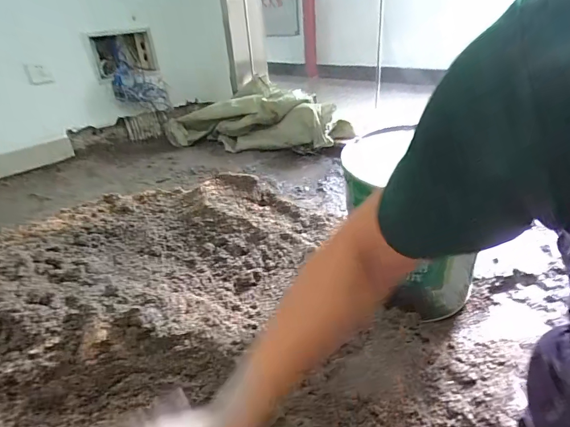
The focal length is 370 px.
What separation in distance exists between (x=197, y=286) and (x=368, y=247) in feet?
1.68

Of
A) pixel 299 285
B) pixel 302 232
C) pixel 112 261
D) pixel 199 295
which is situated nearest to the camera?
pixel 299 285

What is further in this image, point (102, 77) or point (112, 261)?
point (102, 77)

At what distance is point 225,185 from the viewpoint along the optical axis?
3.775 ft

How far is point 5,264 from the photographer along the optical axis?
71.9 centimetres

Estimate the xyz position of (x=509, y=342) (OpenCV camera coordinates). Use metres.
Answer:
(0.438, 0.252, 0.698)

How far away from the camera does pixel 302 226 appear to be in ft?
3.52

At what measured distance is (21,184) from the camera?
1563mm

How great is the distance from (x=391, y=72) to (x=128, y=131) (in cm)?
165.5

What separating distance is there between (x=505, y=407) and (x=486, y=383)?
45mm

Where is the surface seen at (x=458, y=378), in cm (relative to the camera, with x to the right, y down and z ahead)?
(29.5, 28.2, 60.7)

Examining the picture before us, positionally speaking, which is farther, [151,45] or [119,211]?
[151,45]

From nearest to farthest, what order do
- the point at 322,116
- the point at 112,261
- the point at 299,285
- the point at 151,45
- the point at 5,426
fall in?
the point at 299,285 < the point at 5,426 < the point at 112,261 < the point at 322,116 < the point at 151,45

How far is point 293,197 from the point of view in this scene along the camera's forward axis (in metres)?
1.27

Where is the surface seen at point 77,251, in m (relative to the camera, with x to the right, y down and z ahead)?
(-0.496, 0.090, 0.883)

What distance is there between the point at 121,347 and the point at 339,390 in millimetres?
347

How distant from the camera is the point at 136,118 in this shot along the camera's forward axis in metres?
1.90

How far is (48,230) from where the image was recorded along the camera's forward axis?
3.040 ft

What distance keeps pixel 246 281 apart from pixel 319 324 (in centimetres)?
46.4

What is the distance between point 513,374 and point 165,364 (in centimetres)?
58.5

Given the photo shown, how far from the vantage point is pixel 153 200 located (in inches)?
44.81

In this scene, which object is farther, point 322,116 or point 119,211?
point 322,116

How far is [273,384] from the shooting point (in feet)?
1.34
